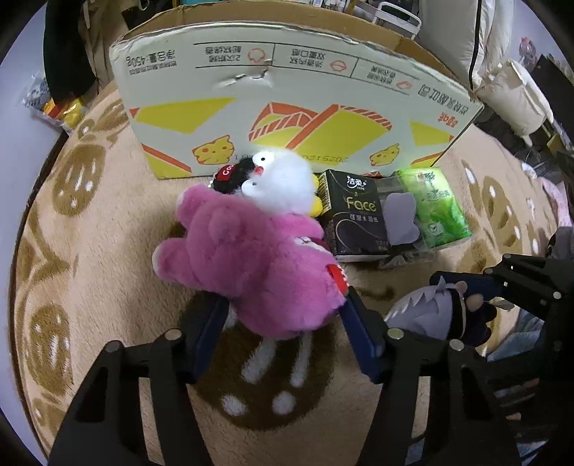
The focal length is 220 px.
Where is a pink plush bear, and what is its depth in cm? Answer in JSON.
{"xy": [283, 284], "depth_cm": 9.8}
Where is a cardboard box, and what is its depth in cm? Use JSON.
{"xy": [276, 73], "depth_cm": 8.5}
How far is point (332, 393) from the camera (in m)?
0.122
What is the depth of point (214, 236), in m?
0.096
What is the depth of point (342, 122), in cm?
12.0
